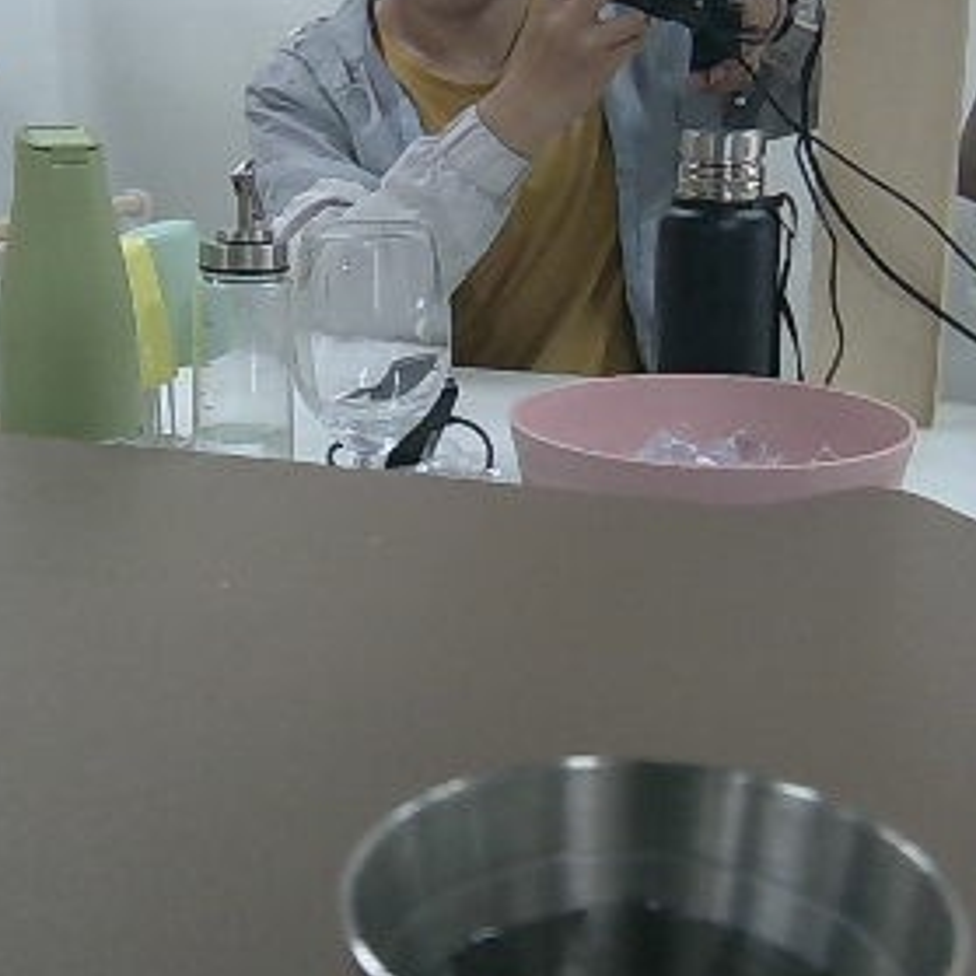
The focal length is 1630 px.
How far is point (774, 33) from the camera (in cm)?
122.7
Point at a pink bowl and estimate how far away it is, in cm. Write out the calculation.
Pixel: (788, 439)
Endpoints: (515, 439), (914, 439)
Span in pixels = 914 - 515 = 399 px
Real span ~ 19.6 cm
Distance = focal length * real span / span in pixels = 1630 * 19.6 / 399 = 80.1 cm
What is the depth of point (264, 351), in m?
0.938
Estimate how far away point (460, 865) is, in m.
0.142
